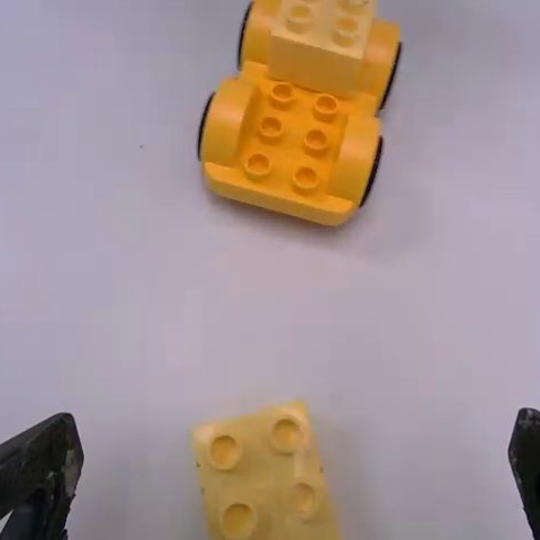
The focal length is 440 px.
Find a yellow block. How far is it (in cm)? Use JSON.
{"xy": [263, 488], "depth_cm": 11.3}
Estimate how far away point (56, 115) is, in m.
0.168
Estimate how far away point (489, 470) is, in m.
0.139
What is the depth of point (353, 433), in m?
0.139
